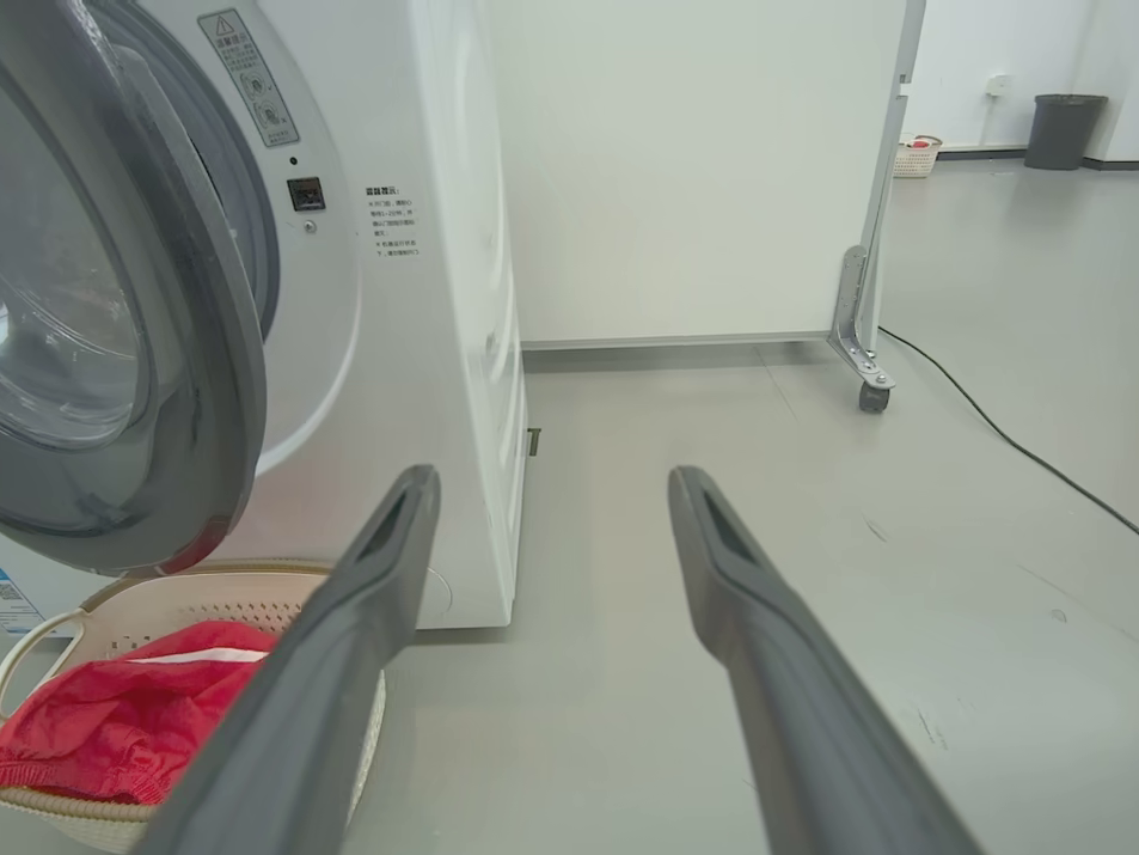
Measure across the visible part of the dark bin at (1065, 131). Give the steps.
Actual size ≈ 22.5 cm
Edges: (1032, 125), (1090, 136)
Apparent size = √((1090 − 1032)² + (136 − 125)²) = 59 px
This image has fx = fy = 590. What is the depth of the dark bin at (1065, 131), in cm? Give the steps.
Depth = focal length × actual size ÷ apparent size = 590 × 22.5 ÷ 59 = 225.0 cm
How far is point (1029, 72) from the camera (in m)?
2.461
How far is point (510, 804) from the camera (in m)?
0.476
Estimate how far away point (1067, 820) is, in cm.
42.5
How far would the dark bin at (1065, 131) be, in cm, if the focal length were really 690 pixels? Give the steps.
Depth = focal length × actual size ÷ apparent size = 690 × 22.5 ÷ 59 = 263.1 cm
